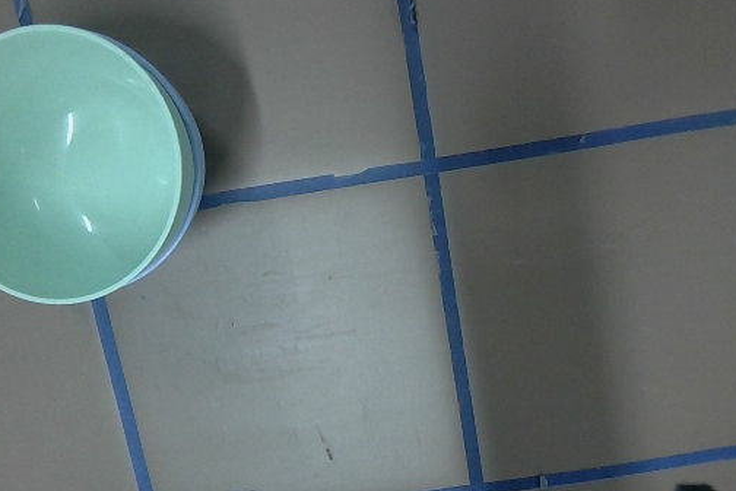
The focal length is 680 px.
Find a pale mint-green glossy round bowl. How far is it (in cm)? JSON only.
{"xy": [64, 155], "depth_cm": 43.8}
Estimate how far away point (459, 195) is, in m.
0.454
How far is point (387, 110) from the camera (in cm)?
44.3
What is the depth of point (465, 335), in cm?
47.4
